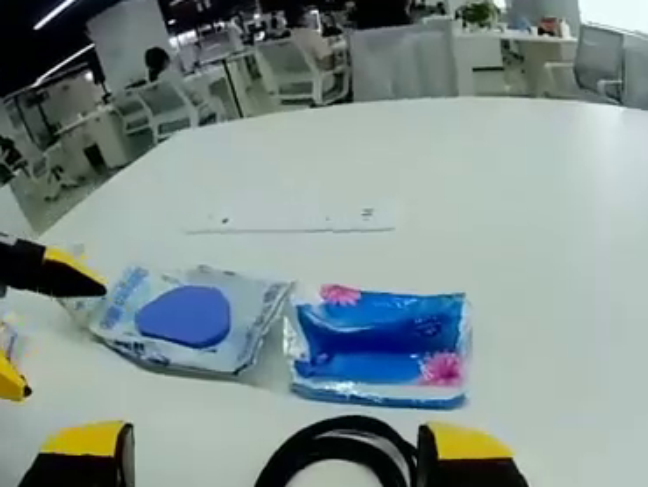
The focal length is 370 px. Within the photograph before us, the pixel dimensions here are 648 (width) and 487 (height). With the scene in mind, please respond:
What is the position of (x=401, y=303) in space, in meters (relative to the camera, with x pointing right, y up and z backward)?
(0.067, -0.050, -0.305)

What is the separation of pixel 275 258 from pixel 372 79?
1.274 m

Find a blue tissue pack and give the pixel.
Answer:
(379, 347)

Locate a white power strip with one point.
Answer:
(293,223)

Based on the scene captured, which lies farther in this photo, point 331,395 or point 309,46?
point 309,46

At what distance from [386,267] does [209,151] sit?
2.009 feet

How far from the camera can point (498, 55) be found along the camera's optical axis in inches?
176.09

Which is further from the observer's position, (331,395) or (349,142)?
(349,142)

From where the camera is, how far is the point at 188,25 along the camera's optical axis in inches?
117.07

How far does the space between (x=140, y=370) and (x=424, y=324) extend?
0.248 metres

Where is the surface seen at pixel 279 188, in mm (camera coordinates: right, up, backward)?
(-67, 85, -561)

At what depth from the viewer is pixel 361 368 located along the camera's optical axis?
0.261m

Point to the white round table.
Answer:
(599,256)

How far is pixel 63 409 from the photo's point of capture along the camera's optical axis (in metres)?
0.258

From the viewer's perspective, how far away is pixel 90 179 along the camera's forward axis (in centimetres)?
380.8

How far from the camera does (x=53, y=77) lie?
400.8 cm

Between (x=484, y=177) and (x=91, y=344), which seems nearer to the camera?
(x=91, y=344)

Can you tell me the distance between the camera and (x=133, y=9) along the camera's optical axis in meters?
4.239

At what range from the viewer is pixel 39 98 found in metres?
3.953

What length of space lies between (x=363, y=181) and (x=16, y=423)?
53.4cm
